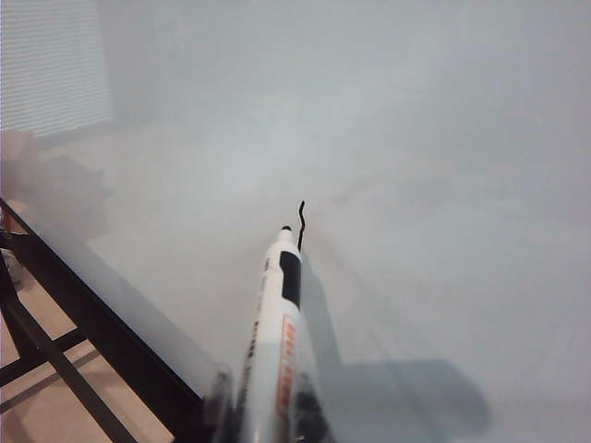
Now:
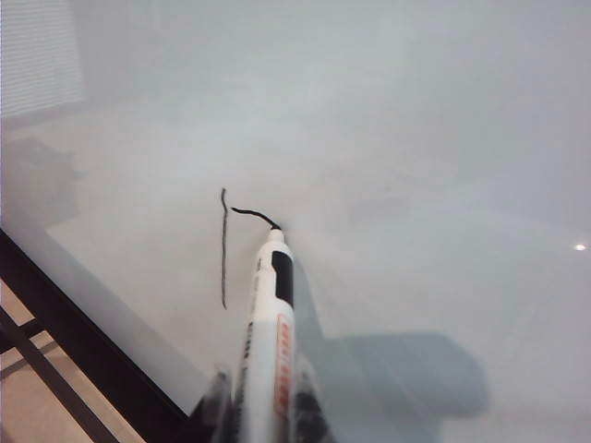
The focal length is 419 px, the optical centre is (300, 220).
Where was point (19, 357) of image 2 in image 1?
[52, 371]
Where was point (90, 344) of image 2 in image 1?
[134, 358]
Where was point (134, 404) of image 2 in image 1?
[180, 421]
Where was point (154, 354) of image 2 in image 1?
[203, 370]
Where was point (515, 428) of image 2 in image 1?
out of view
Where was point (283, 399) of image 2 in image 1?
on the gripper
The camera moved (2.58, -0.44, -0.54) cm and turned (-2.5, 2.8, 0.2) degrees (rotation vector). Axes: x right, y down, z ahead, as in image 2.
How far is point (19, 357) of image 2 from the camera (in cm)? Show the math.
In image 1: (52, 371)
Lens distortion: small
With the camera's turn undone = (52, 371) rotated by (2.5, -2.8, -0.2) degrees = (28, 356)
Parallax in x = 28 - 19 = 9 px, too small to triangulate
Estimated depth ≈ 118.0 cm
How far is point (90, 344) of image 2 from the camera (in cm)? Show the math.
In image 1: (134, 358)
Lens distortion: small
With the camera's turn undone = (134, 358) rotated by (2.5, -2.8, -0.2) degrees = (113, 341)
Parallax in x = 113 - 90 = 23 px
Pixels from centre = 113 - 300 = -187 px
Depth = (focal length · move right - pixels from centre · move ahead) / parallax = (419 · 2.58 - (-187) · (-0.54)) / 23 = (1081.02 - 100.98) / 23 = 980.04 / 23 = 42.6 cm
